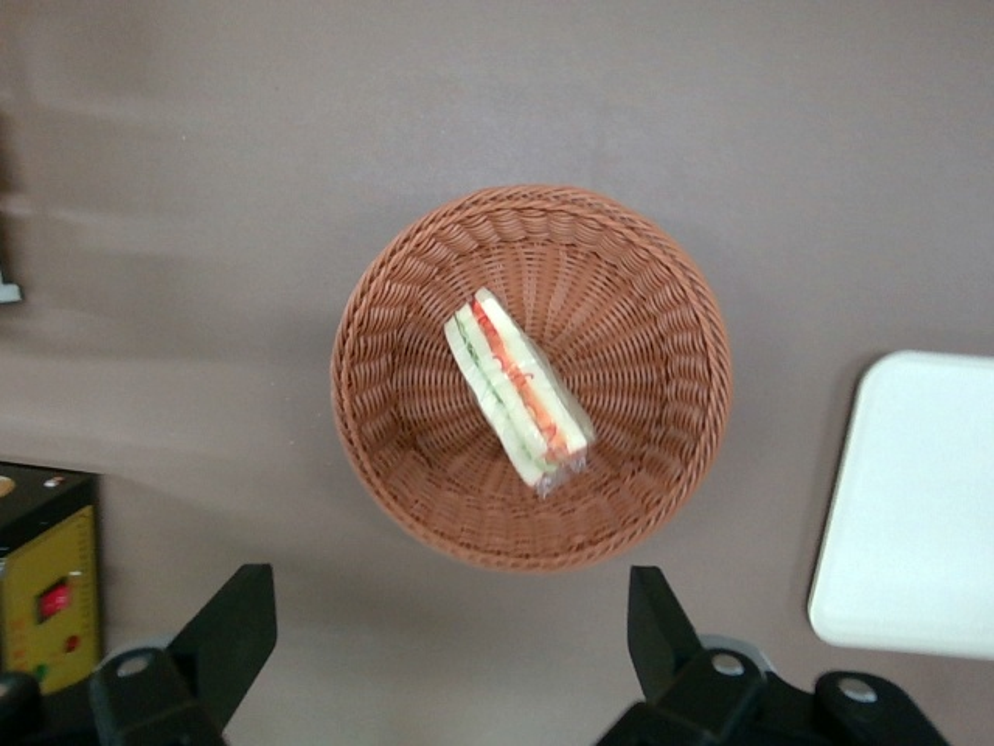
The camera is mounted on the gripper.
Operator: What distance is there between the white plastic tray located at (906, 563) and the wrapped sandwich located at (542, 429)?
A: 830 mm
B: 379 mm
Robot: B
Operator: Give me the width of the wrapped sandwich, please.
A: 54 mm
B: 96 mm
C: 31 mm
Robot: A
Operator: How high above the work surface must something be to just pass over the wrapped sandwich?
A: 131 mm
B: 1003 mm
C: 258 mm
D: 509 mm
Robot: A
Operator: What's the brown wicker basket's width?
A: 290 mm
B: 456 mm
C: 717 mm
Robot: A
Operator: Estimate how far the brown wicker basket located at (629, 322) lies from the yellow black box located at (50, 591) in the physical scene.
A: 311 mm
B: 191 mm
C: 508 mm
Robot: C
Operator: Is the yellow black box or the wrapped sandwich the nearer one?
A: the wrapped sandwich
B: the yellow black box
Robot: A
